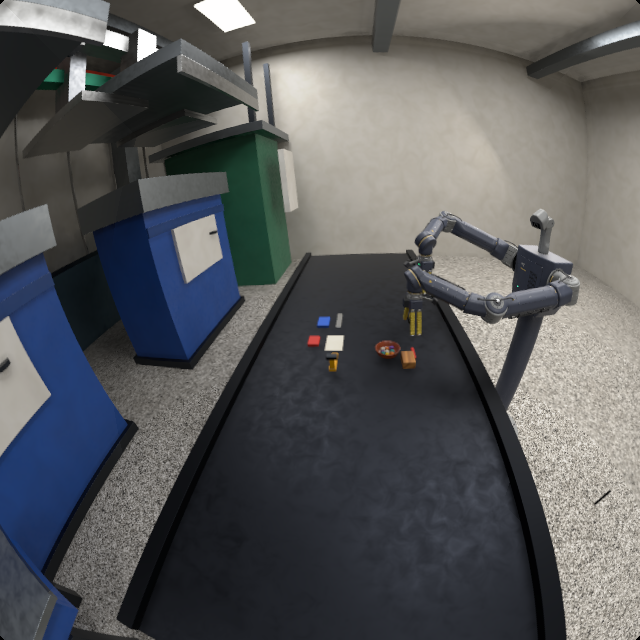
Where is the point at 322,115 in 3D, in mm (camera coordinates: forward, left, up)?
(4317, -50, 4061)

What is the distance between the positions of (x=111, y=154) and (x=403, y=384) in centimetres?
587.5

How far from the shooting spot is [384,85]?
150.25 inches

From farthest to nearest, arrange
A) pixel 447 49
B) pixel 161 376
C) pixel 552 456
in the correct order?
pixel 447 49 > pixel 161 376 > pixel 552 456

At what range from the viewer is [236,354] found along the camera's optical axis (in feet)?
9.55

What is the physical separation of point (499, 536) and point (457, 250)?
5885 mm

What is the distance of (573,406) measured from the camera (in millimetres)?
1603

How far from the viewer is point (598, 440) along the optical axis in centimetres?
122.0

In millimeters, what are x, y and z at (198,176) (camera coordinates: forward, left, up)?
(2588, 1392, 1644)

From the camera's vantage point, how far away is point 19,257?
859mm

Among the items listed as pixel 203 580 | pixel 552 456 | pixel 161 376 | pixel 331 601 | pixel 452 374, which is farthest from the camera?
pixel 161 376

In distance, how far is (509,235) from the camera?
4.92 m

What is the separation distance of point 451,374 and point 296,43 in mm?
6463

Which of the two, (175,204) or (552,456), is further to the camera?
(175,204)

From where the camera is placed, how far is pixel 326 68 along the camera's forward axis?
3754 mm

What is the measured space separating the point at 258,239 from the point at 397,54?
4.81 meters

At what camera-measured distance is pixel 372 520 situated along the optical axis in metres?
0.62

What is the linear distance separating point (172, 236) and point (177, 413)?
173.3 cm

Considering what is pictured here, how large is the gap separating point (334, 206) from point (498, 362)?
4.33m

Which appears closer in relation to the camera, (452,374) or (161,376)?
(452,374)

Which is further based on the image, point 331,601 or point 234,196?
point 234,196

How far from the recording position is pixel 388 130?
14.153 ft

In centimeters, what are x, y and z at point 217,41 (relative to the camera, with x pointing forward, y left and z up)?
(288.2, 193.3, 525.3)
